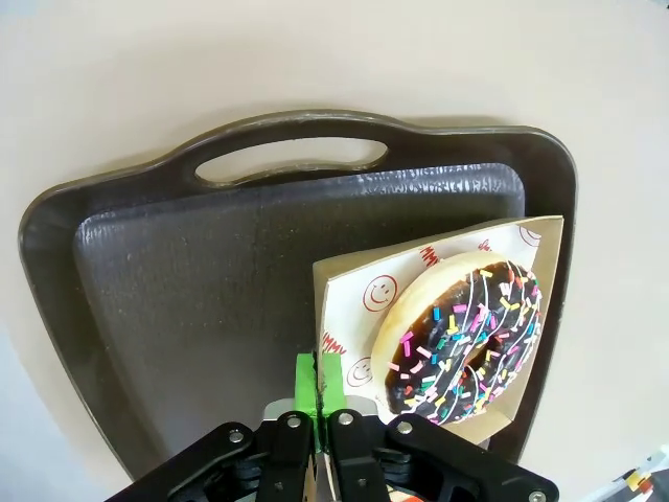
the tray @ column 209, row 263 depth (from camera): 18.3 centimetres
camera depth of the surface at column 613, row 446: 32.7 centimetres
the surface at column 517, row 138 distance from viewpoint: 16.0 centimetres
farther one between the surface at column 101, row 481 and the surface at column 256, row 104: the surface at column 101, row 481
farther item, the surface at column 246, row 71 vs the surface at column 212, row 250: the surface at column 212, row 250
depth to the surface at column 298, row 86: 16.1 centimetres
